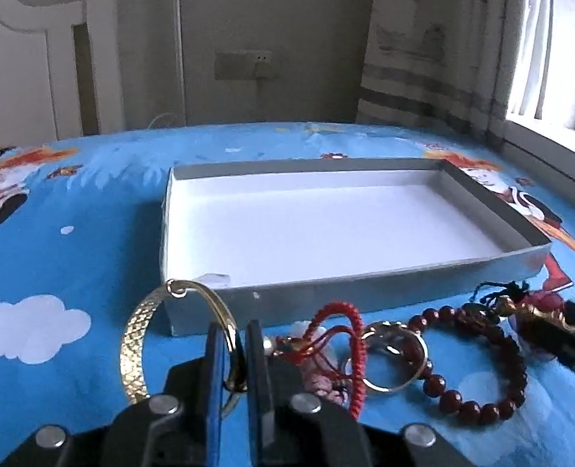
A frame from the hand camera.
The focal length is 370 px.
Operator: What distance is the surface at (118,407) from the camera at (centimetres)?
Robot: Estimated at 14.5 centimetres.
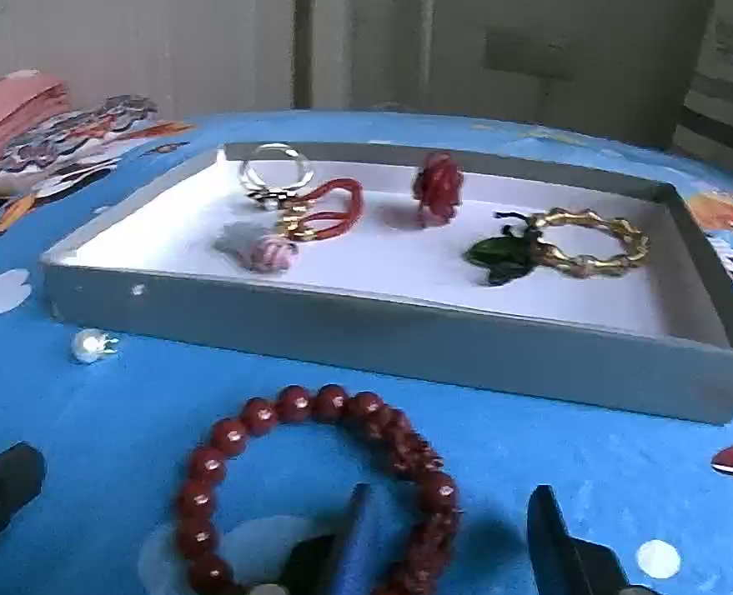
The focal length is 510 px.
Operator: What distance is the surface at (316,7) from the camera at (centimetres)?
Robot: Estimated at 90.5 centimetres.
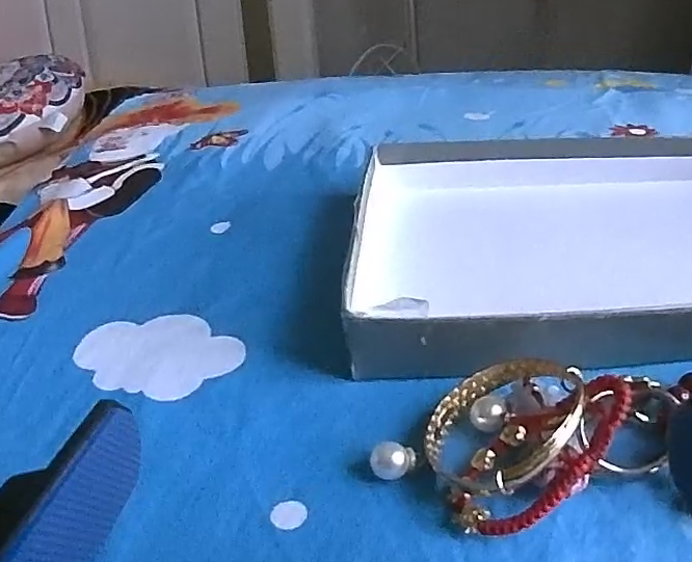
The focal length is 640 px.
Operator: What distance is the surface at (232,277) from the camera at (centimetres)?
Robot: Estimated at 34.3 centimetres.
